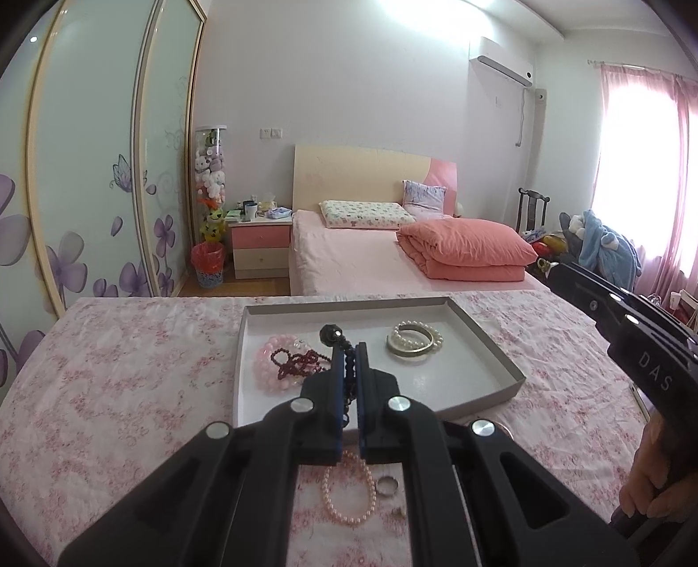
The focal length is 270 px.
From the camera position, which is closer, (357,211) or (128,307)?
(128,307)

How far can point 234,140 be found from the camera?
1.794 metres

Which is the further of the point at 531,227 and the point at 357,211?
the point at 531,227

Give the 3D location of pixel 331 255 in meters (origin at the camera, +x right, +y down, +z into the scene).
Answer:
(-0.092, -0.145, 1.409)

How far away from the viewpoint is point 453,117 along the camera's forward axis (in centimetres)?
208.2

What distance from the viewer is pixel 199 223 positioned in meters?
1.920

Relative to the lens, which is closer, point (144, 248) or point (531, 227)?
point (144, 248)

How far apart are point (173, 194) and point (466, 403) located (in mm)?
2038

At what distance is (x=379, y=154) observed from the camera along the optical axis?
2.063 m

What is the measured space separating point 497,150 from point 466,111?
22.28 inches

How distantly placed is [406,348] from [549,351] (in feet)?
0.881

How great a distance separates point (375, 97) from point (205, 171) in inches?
58.18

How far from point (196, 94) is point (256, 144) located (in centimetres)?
71.9

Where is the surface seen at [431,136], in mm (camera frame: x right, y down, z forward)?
(747, -1336, 2135)

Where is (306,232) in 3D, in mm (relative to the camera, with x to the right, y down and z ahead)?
(-267, -326, 1694)

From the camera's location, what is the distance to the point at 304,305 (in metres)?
0.378

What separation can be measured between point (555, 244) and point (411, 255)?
144.3 cm

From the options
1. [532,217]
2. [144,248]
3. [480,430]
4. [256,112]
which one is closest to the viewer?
[480,430]

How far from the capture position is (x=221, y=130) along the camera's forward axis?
64.36 inches

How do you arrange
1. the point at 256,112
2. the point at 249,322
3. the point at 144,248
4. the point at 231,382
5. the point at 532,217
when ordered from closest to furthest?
the point at 231,382, the point at 249,322, the point at 144,248, the point at 256,112, the point at 532,217

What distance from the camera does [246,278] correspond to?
1.988 metres

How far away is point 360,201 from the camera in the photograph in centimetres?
219.5

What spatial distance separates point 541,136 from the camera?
7.174ft
